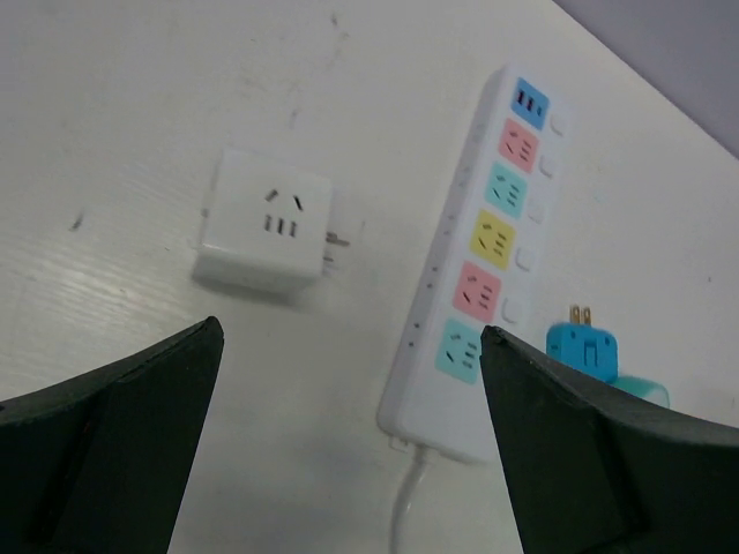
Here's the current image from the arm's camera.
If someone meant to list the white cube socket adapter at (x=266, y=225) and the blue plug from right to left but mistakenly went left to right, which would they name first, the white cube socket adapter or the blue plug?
the white cube socket adapter

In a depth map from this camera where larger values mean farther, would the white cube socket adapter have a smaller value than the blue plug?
yes

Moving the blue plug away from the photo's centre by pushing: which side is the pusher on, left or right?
left

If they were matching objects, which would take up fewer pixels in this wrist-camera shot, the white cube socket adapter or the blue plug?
the blue plug

